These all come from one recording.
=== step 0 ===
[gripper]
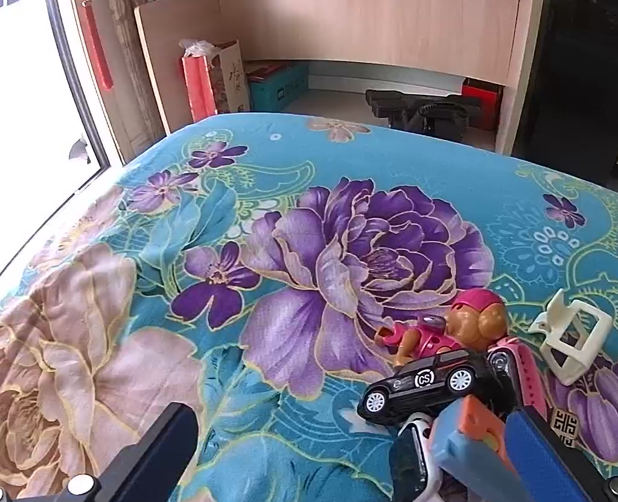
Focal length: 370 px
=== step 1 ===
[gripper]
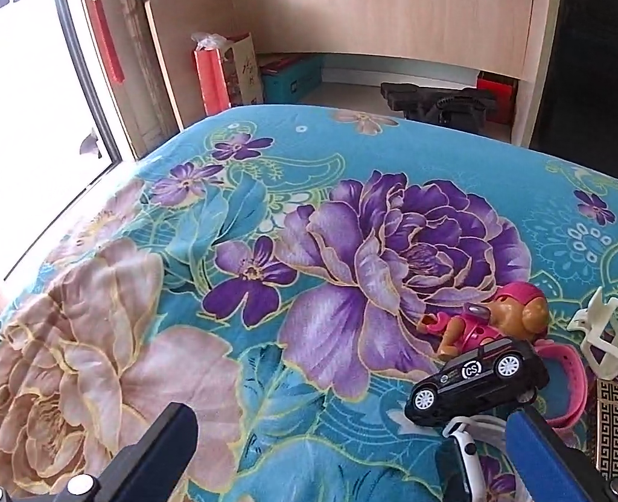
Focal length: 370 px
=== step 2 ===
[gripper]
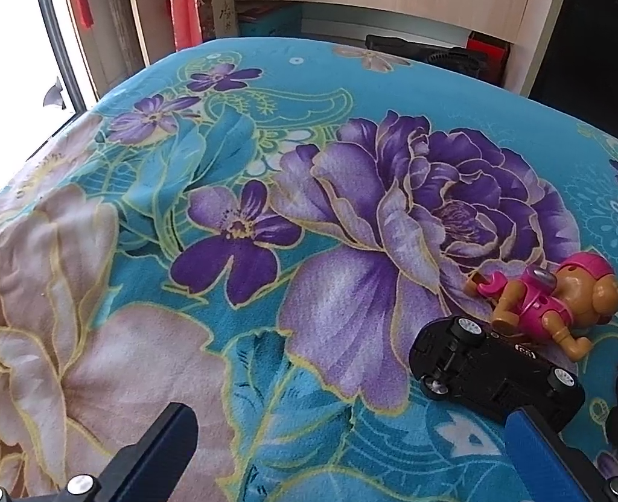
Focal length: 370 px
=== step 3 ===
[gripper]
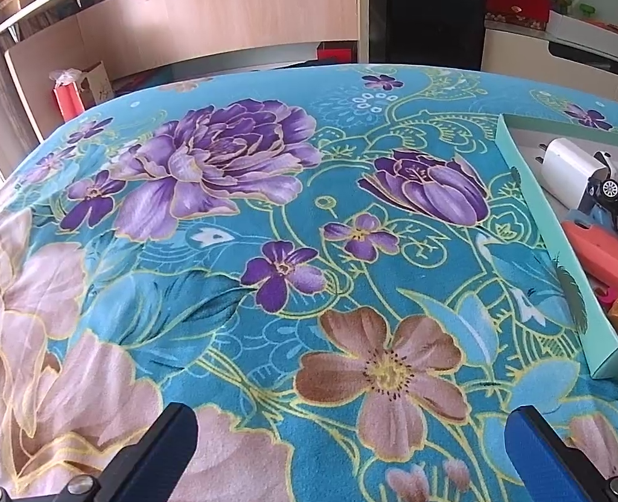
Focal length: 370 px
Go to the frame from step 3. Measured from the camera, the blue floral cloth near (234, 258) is 0.215 m away.
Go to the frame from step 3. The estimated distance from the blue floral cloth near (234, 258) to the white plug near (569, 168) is 0.229 m.
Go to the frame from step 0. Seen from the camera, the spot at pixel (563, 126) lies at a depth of 0.962 m.
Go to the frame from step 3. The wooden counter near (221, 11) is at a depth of 1.218 m.
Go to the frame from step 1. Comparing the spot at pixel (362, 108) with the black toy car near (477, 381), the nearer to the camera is the black toy car near (477, 381).
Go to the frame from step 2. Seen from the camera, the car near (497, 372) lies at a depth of 0.121 m.
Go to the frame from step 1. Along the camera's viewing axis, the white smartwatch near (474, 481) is 0.123 m out.
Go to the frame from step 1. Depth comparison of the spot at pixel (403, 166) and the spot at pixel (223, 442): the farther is the spot at pixel (403, 166).
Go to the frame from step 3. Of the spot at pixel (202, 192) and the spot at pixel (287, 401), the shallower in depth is the spot at pixel (287, 401).
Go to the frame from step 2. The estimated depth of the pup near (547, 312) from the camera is 0.134 m.
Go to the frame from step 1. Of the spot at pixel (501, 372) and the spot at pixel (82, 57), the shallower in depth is the spot at pixel (501, 372).
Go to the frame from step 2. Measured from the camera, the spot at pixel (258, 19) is 1.187 m away.
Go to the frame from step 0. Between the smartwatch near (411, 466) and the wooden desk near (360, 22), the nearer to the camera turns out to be the smartwatch.
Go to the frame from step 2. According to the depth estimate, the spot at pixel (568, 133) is 0.257 m from the camera.
